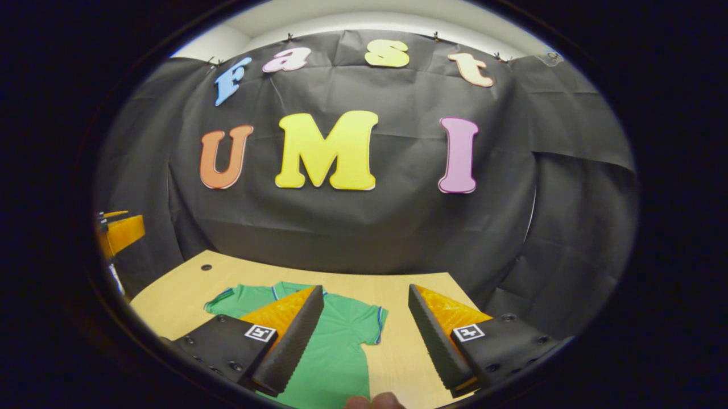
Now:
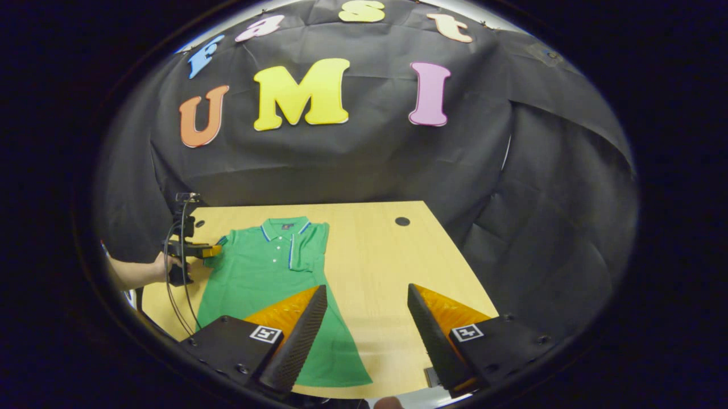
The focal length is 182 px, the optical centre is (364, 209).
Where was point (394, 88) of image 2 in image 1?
[424, 150]
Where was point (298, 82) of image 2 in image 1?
[324, 136]
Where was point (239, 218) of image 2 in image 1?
[250, 274]
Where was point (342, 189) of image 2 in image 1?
[363, 260]
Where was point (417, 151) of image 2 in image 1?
[445, 221]
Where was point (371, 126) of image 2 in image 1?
[398, 196]
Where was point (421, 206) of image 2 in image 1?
[445, 277]
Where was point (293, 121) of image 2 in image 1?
[317, 183]
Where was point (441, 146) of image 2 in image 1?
[469, 215]
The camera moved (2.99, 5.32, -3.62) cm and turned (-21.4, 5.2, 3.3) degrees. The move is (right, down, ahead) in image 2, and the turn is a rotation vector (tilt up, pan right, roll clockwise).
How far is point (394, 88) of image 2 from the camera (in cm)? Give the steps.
In image 1: (424, 150)
Lens distortion: too large to triangulate
Depth ~ 49.2 cm
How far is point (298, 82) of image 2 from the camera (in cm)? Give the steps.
In image 1: (324, 136)
Lens distortion: too large to triangulate
Depth ~ 45.2 cm
